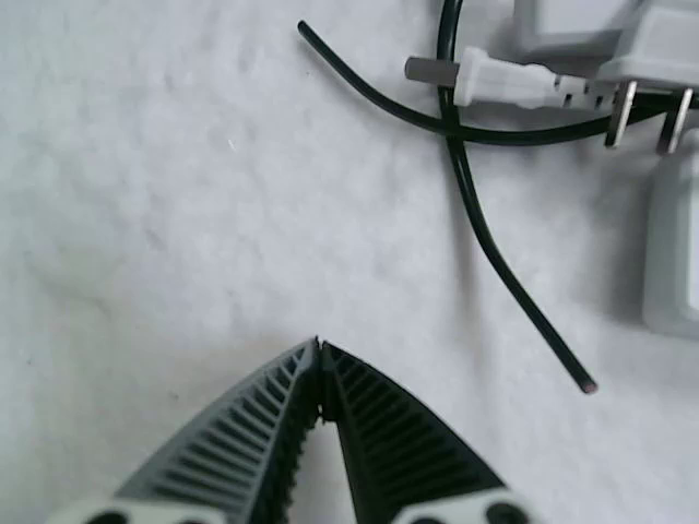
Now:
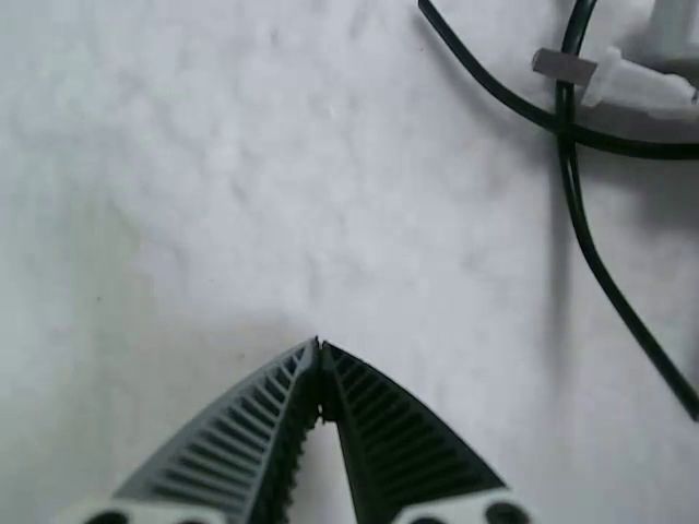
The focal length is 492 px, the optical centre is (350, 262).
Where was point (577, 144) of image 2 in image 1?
[465, 143]
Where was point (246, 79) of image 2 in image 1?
[148, 124]
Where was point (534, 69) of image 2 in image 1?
[409, 77]
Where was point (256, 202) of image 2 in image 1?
[172, 242]
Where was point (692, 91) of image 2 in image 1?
[554, 77]
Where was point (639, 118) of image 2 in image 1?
[518, 108]
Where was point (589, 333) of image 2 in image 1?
[500, 318]
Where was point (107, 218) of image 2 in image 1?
[30, 280]
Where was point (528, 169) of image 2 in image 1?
[423, 172]
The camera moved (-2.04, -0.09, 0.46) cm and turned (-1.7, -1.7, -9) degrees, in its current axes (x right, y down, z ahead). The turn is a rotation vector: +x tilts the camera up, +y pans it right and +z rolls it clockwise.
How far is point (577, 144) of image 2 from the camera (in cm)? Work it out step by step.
Match in image 1: (465, 143)
Lens distortion: small
With the camera's turn undone = (465, 143) rotated by (1.7, 1.7, 9) degrees = (500, 147)
Shift in x = 500 - 577 = -77 px
Pixels from centre = 500 - 350 = 150 px
Depth = (focal length * move right - pixels from centre * move ahead) / shift = (492 * (-2.04) - 150 * 0.46) / (-77) = (-1003.68 - 69) / (-77) = -1072.68 / (-77) = 13.9 cm
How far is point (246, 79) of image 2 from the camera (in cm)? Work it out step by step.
Match in image 1: (148, 124)
Lens distortion: small
With the camera's turn undone = (148, 124) rotated by (1.7, 1.7, 9) degrees = (188, 81)
Shift in x = 188 - 246 = -58 px
Pixels from centre = 188 - 350 = -162 px
Depth = (focal length * move right - pixels from centre * move ahead) / shift = (492 * (-2.04) - (-162) * 0.46) / (-58) = (-1003.68 - (-74.52)) / (-58) = -929.16 / (-58) = 16.0 cm
